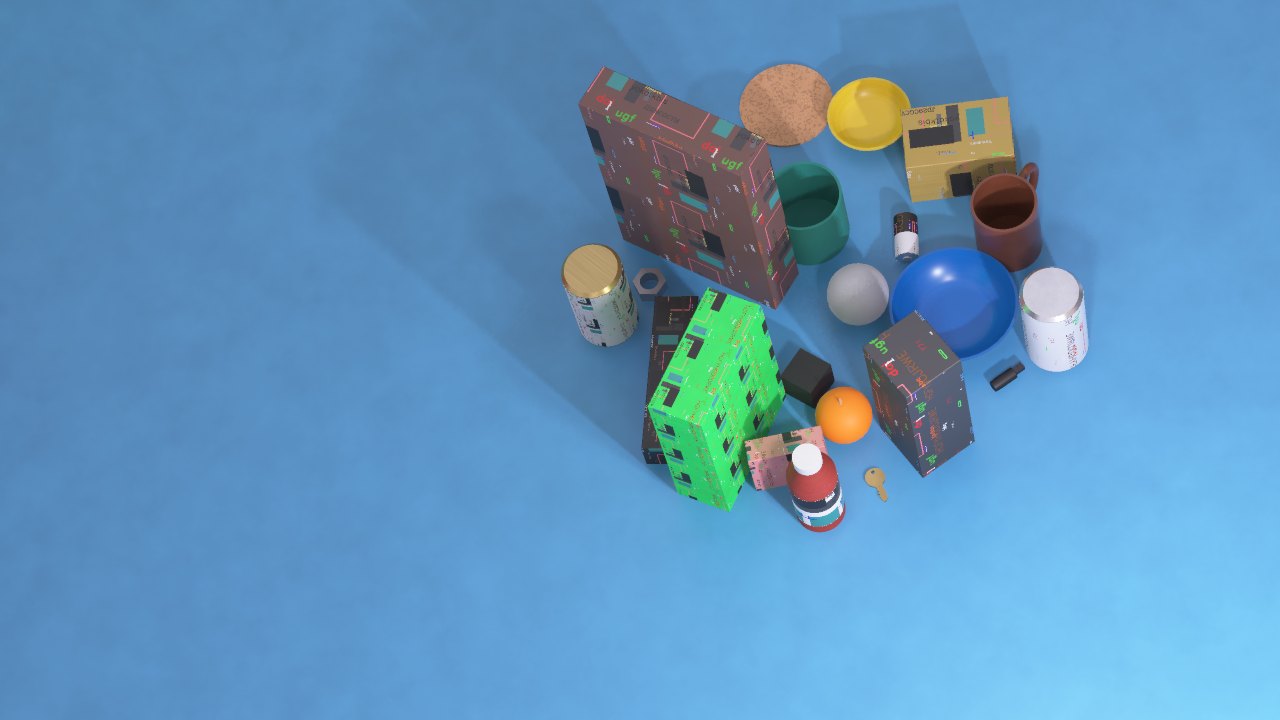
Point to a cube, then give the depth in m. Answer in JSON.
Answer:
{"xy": [807, 378], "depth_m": 3.882}

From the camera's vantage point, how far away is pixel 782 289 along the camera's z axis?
395.9 centimetres

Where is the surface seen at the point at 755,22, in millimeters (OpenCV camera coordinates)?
(130, -380, 4138)

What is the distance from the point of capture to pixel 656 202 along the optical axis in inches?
153.20

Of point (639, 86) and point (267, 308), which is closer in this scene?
point (639, 86)

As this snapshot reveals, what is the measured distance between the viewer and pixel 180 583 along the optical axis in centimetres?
393.2

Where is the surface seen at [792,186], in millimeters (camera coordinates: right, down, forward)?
(166, -188, 3989)

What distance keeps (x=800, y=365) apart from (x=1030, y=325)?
9.95 inches

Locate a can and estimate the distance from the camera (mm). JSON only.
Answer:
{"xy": [600, 294], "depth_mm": 3874}

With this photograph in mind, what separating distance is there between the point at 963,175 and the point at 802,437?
1.183ft

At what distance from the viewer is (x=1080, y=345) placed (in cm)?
384.9

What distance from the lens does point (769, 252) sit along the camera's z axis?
3876mm

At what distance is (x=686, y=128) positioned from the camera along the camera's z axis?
3744 millimetres

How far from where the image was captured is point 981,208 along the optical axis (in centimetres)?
393.2

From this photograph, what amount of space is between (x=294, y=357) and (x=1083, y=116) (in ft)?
2.97

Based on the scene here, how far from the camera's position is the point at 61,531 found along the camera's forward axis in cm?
398.3

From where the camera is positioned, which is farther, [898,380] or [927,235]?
[927,235]

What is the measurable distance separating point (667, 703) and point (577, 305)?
17.30 inches
